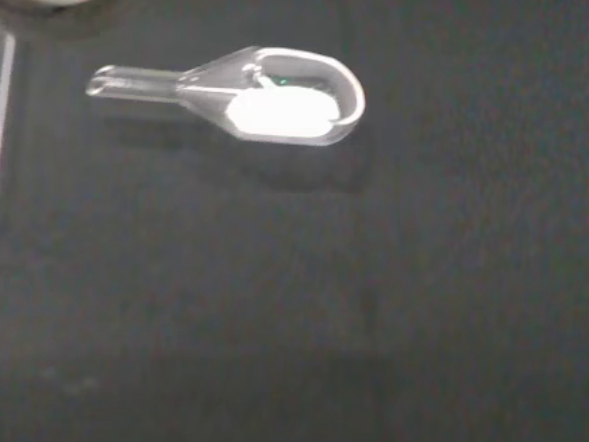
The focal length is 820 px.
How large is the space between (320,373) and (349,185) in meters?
0.081

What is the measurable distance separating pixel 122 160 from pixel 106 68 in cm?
4.6

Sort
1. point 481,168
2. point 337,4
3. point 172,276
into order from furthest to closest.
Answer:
point 337,4 > point 481,168 > point 172,276

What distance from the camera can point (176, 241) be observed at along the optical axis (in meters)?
0.304

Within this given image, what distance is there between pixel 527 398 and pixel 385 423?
0.052 m

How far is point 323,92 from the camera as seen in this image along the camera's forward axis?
0.342m

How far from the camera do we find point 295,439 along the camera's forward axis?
270 millimetres

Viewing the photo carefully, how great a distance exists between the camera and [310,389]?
28.0 cm

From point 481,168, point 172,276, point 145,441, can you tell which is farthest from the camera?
point 481,168

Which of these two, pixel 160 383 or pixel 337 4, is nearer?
pixel 160 383

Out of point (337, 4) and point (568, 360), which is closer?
point (568, 360)

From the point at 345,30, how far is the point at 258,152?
0.260 ft

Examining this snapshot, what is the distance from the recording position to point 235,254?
305 millimetres

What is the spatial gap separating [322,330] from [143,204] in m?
0.083

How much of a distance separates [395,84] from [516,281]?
102 millimetres

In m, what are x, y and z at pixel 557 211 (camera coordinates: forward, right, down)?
(0.334, 0.105, -0.004)

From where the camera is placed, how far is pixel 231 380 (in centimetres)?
27.8

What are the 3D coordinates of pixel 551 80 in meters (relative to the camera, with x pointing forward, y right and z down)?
(0.371, 0.113, -0.062)

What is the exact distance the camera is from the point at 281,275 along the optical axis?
30.3 cm

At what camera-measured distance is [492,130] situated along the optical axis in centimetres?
35.2

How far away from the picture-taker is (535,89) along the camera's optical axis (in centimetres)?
36.7

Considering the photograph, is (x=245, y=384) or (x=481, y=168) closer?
(x=245, y=384)

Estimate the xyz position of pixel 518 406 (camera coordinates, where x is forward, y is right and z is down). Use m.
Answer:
(0.287, 0.078, 0.064)
